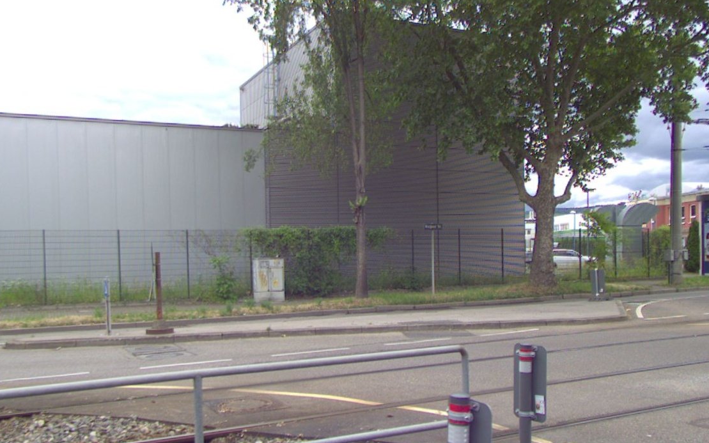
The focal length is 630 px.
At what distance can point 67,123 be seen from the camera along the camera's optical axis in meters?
24.6

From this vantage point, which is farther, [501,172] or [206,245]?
[501,172]

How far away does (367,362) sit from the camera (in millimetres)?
9151

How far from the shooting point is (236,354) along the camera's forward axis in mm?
10389

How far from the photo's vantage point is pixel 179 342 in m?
12.4

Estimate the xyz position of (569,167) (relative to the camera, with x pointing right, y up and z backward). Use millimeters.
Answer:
(9987, 2383, -30942)

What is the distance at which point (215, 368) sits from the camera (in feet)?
29.1

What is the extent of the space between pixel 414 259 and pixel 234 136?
942 cm

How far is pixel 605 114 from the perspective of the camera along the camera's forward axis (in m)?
30.1

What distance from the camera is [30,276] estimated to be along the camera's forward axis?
2362cm

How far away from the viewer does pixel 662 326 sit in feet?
42.4

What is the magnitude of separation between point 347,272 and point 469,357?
20.0 metres

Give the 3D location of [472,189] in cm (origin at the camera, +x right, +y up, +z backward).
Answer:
(599, 154, -3326)

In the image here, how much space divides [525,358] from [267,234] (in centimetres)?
1634

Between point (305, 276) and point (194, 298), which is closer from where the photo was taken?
point (194, 298)

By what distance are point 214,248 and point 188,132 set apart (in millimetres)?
4872

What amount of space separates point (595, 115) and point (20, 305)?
25.3 metres

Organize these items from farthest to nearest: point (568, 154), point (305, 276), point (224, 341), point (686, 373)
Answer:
point (568, 154) → point (305, 276) → point (224, 341) → point (686, 373)

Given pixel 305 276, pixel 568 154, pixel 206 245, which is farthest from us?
pixel 568 154

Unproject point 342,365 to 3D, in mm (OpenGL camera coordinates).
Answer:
(-184, -1992, -9031)

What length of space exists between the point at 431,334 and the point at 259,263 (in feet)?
40.9

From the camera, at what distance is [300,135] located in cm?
2324

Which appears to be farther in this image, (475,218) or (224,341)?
(475,218)
